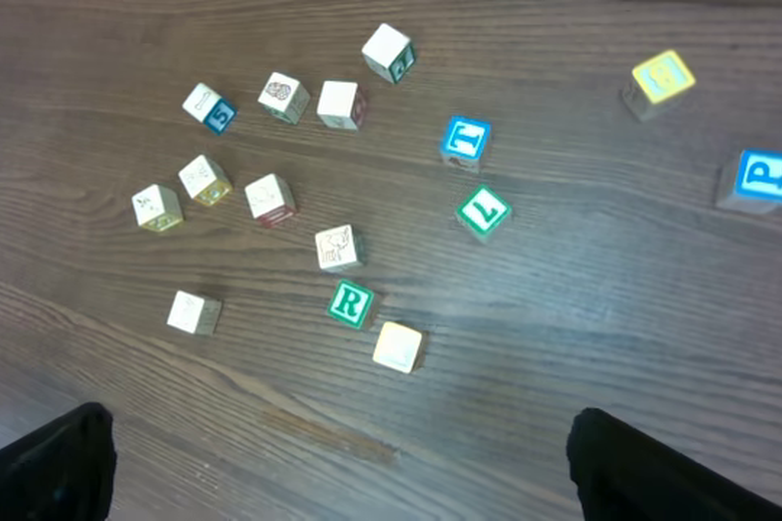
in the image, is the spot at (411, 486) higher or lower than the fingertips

Lower.

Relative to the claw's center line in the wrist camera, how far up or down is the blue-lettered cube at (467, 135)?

0.4 inches up.

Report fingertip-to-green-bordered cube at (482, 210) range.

Approximately 10.7 inches.

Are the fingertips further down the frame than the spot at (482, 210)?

Yes.

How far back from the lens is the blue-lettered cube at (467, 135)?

Approximately 13.8 inches.

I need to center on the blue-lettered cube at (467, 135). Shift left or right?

Right.

